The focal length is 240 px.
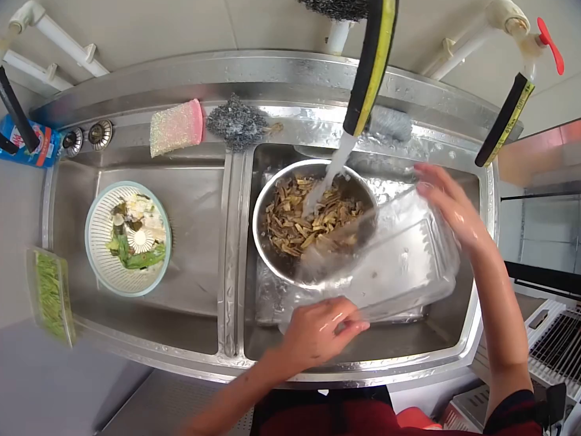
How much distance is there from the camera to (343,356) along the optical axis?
465 millimetres

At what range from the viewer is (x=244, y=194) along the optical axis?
16.18 inches

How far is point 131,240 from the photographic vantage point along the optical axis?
59.3 centimetres

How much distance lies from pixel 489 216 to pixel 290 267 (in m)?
0.505

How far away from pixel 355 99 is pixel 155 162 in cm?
57.2

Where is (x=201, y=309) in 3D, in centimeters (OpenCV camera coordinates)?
(-24.7, 25.4, 60.8)

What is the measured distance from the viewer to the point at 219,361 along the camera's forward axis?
0.400 meters

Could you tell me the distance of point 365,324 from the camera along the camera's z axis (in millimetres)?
266

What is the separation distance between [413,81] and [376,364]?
53.4cm

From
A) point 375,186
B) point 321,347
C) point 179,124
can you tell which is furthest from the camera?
point 375,186

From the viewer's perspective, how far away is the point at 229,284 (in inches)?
15.88

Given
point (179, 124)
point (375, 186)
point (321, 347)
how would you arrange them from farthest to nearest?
point (375, 186)
point (179, 124)
point (321, 347)

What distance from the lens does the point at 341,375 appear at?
0.402m

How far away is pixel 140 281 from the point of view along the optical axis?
1.782ft

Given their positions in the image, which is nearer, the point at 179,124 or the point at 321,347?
the point at 321,347

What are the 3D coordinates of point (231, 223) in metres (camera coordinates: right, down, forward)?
(-0.101, 0.009, 0.408)

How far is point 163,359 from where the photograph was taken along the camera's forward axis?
0.398m

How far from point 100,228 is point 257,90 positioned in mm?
571

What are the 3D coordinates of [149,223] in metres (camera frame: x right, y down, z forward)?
(-0.386, 0.014, 0.586)

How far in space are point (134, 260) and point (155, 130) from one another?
0.393 meters

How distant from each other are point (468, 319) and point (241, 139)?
0.623 m

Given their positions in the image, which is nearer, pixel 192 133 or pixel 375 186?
pixel 192 133

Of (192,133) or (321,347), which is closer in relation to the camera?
(321,347)
